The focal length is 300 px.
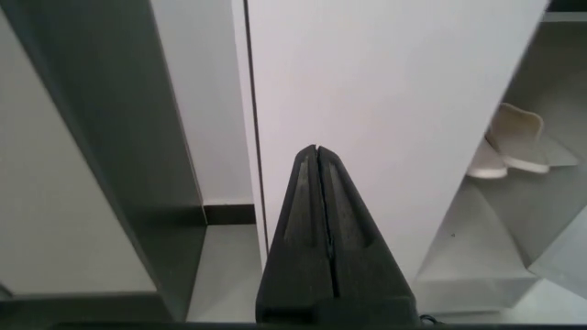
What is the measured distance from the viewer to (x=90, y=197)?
333mm

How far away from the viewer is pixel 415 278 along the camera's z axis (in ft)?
1.593

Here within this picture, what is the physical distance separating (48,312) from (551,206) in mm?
844

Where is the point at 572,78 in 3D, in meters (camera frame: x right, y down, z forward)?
(0.394, -0.128, 0.419)

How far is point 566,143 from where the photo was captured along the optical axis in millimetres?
425

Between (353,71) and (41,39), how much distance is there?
256mm

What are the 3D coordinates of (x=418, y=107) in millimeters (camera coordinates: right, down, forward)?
(113, -55, 269)

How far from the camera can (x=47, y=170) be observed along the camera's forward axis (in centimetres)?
30.8

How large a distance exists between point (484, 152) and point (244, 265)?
488mm

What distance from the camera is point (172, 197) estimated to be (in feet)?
1.680

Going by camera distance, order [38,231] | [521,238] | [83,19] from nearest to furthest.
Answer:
[83,19]
[38,231]
[521,238]

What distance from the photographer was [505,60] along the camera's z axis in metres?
0.243

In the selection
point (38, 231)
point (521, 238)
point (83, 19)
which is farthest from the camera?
point (521, 238)

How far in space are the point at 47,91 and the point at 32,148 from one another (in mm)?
73

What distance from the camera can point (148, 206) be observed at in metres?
0.422

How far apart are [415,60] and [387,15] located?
0.045m

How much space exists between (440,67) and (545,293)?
0.588 m

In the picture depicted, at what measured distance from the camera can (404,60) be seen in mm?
242

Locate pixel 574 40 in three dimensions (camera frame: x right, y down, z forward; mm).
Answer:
(396, -182, 420)

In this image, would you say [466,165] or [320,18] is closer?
[320,18]

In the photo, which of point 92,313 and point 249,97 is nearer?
point 249,97

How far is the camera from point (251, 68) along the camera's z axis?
0.247 m

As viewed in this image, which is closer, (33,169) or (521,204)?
(33,169)
